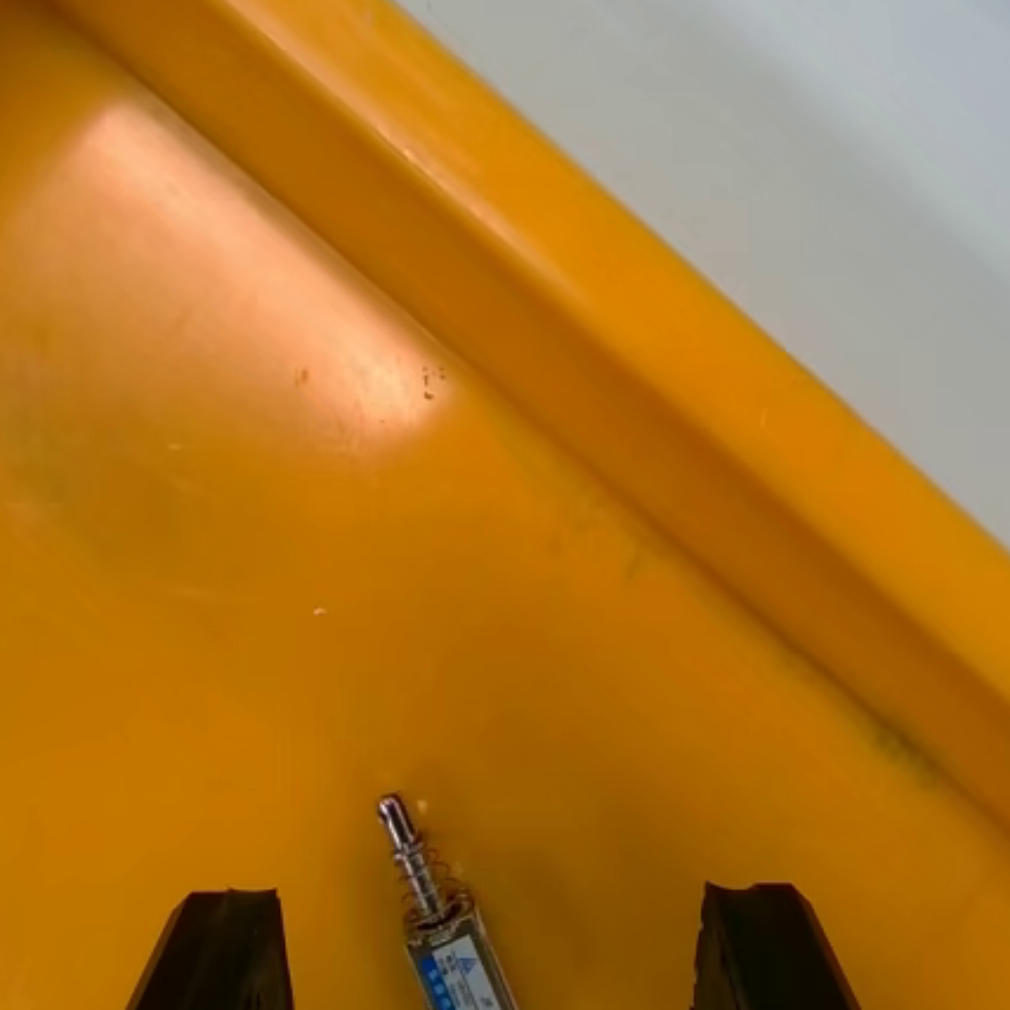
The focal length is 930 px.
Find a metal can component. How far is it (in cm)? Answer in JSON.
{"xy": [473, 1008], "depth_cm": 16.5}
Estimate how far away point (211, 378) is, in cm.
17.8
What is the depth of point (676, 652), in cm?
18.5
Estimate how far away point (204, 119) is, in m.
0.169
